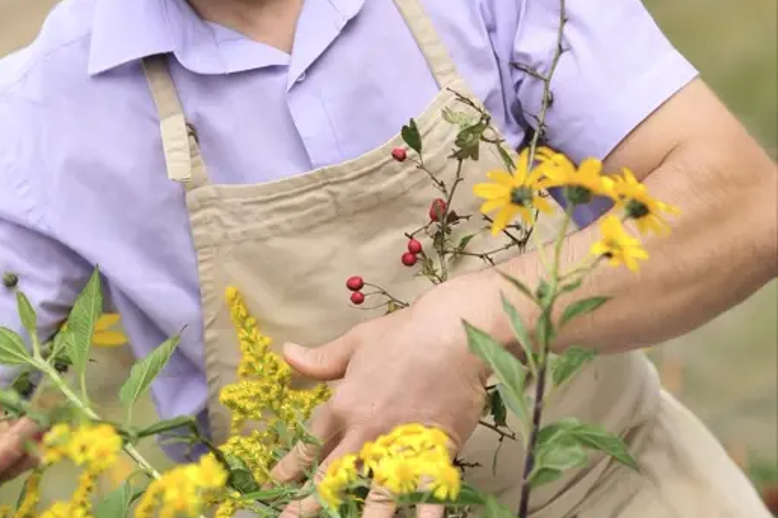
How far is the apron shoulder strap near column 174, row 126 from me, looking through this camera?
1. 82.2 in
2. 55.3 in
2
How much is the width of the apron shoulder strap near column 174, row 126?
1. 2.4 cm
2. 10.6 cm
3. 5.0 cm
1
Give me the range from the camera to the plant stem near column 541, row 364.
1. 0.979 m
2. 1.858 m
1
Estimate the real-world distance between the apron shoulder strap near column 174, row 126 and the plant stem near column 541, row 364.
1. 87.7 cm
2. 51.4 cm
2
